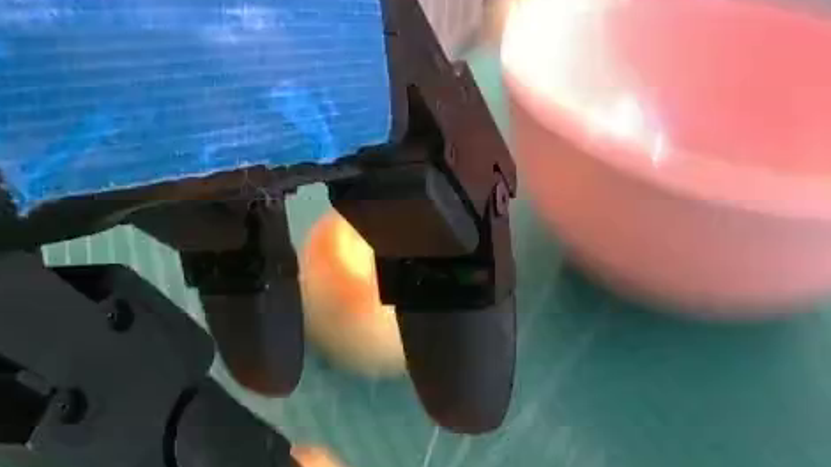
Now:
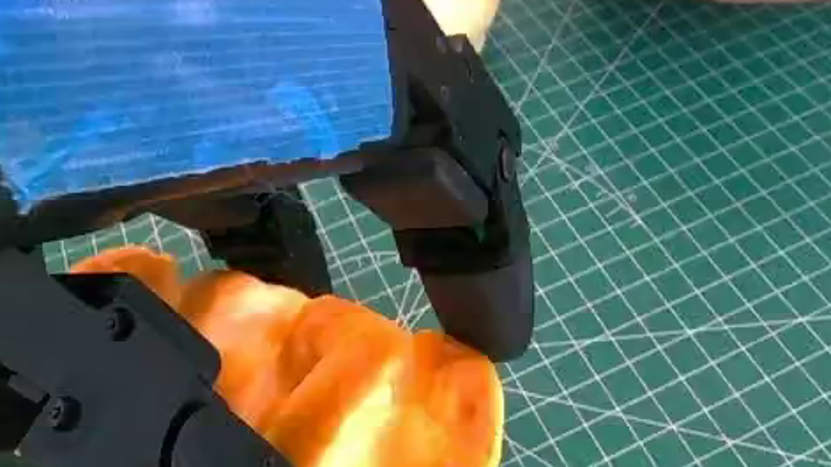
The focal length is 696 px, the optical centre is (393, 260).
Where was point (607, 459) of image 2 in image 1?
out of view
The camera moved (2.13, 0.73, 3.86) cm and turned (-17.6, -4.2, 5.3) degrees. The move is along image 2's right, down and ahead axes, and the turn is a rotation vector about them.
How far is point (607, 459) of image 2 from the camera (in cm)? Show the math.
Match in image 1: out of view, so can't triangulate
Depth ≈ 17.0 cm
